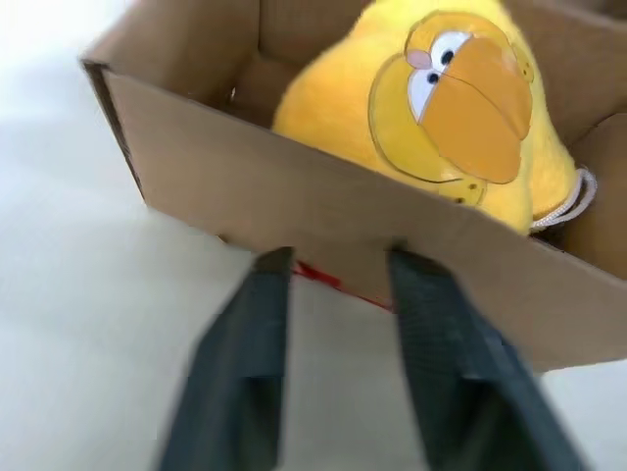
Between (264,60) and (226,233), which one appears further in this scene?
(264,60)

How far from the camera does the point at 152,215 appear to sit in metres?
0.144

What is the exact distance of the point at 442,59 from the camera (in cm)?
10.8

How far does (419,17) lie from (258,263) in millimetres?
88

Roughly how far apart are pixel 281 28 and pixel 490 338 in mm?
166

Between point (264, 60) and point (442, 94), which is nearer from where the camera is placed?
point (442, 94)

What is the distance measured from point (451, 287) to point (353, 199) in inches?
1.26

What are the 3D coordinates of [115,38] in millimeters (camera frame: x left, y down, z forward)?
(46, -46, 88)

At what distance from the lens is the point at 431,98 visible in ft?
0.340

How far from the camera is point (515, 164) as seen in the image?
0.345 feet

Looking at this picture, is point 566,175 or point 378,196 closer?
point 378,196

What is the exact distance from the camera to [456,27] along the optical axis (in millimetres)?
110

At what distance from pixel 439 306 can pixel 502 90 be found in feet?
0.247

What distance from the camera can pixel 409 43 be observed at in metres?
0.109

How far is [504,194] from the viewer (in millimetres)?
102

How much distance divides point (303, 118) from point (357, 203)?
1.28 inches

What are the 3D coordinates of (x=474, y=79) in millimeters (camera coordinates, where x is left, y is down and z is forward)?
(-45, -44, 107)

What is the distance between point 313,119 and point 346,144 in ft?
0.041

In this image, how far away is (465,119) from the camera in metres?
0.105

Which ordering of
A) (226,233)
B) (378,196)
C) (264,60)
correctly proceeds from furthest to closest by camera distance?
1. (264,60)
2. (226,233)
3. (378,196)

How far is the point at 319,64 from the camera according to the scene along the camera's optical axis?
114 mm

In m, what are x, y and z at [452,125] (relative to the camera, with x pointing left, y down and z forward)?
(-0.038, -0.031, 0.105)

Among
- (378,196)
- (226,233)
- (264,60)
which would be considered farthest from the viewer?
(264,60)
